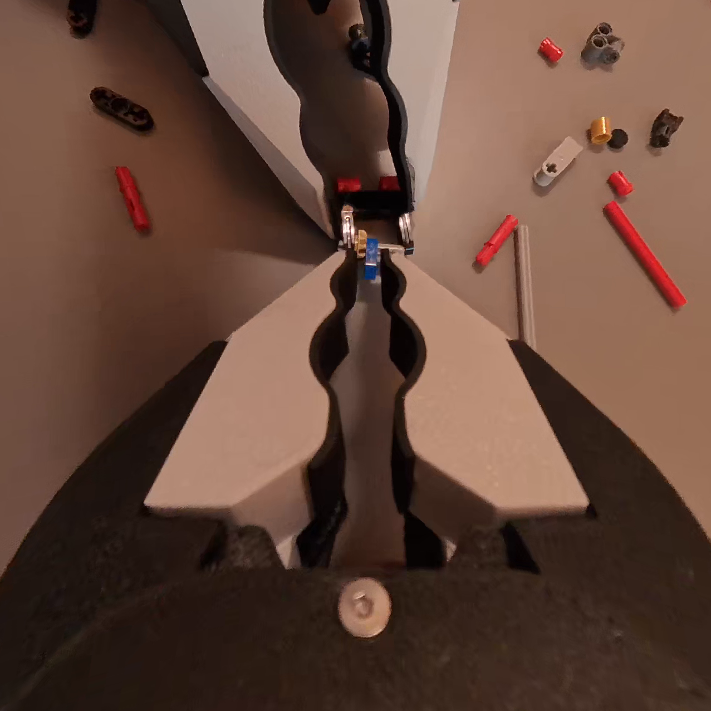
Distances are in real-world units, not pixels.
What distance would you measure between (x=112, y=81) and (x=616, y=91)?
208 millimetres

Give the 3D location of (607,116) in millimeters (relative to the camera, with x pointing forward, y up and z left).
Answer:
(177, 104, -109)

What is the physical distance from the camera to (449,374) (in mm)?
87

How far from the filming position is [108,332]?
15.2 centimetres

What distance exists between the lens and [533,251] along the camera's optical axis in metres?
0.167

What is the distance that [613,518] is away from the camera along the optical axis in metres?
0.065

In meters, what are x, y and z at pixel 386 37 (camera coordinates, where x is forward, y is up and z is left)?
(0.113, 0.089, -0.009)

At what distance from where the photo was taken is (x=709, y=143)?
0.589 feet

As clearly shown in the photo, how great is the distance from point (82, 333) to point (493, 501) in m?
0.141

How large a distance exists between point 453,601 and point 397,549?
10.3 cm

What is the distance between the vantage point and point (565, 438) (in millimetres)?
75

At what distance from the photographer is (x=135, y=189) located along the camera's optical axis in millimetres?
153

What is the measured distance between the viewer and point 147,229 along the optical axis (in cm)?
15.6

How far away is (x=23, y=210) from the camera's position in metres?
0.154

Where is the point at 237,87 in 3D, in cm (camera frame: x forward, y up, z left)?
(11.6, 7.5, 3.2)
